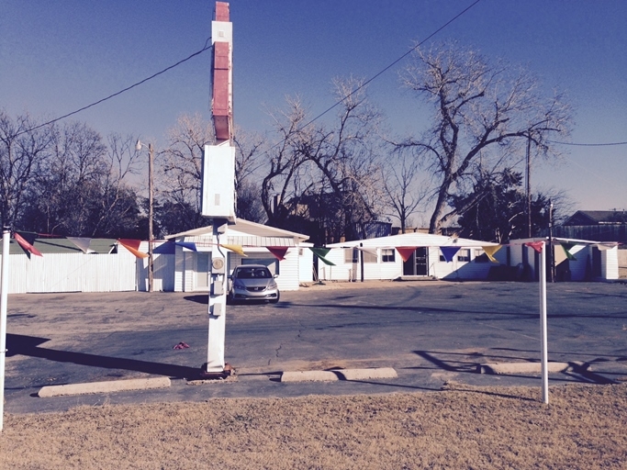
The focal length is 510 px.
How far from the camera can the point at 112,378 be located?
908 centimetres

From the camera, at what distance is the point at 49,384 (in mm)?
8875

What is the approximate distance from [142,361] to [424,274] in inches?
1030

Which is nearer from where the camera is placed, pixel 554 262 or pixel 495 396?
pixel 495 396

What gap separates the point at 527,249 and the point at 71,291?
27566 millimetres

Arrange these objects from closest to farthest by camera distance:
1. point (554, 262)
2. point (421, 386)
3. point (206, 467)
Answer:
point (206, 467) → point (421, 386) → point (554, 262)

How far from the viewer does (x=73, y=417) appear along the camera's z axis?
6793mm

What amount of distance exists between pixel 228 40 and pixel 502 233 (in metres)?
37.6

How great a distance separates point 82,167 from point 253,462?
46.6 metres

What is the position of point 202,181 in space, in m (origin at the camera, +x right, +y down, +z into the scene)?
(-1.82, -0.88, 8.41)

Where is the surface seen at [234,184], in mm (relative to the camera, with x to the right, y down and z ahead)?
(-1362, -863, 8852)

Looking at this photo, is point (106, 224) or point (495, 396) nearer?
point (495, 396)

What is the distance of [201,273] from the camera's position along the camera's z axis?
26016mm

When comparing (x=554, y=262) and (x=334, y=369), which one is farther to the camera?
(x=554, y=262)

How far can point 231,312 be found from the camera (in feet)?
59.2

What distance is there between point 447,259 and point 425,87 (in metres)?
25.7

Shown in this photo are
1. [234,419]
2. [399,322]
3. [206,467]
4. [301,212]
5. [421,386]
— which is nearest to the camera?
[206,467]

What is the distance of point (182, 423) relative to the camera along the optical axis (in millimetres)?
6441

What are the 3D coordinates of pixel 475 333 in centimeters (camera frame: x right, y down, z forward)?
(411, 251, 1304)

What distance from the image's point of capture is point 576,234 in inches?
1580

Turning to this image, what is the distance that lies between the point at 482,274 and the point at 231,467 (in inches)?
1232

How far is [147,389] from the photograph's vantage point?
823 cm

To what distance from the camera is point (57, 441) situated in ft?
19.4
